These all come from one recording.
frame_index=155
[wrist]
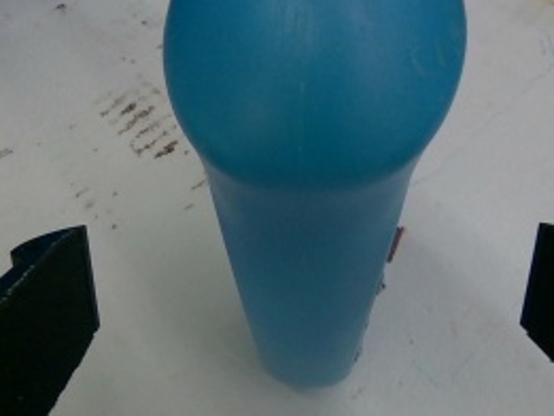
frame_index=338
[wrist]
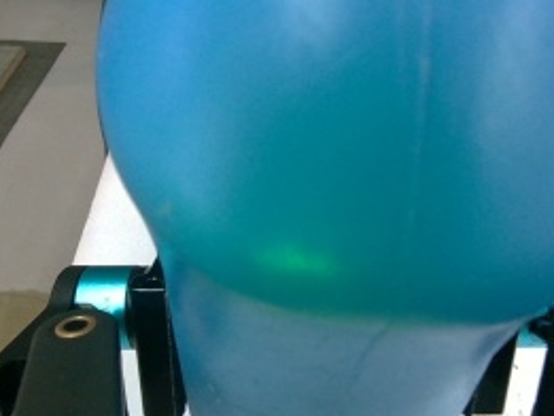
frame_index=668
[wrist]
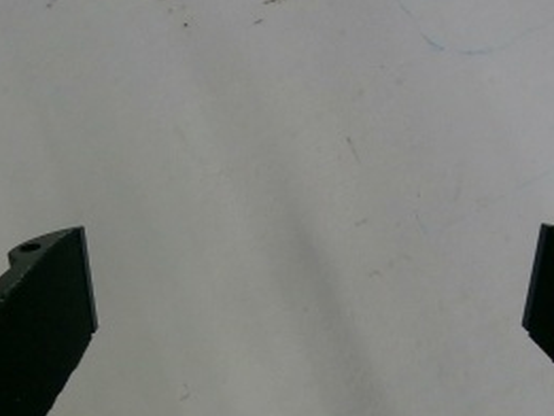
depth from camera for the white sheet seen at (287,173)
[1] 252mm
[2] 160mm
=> 1
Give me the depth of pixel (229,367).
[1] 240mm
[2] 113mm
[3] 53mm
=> 1
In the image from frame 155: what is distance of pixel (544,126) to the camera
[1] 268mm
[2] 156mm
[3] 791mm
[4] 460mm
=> 1
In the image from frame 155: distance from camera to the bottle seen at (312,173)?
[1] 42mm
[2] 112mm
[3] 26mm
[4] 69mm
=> 4
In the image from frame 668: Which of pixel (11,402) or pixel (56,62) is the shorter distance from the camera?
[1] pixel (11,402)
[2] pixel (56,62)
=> 1
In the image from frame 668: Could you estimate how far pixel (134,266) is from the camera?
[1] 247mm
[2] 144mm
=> 1
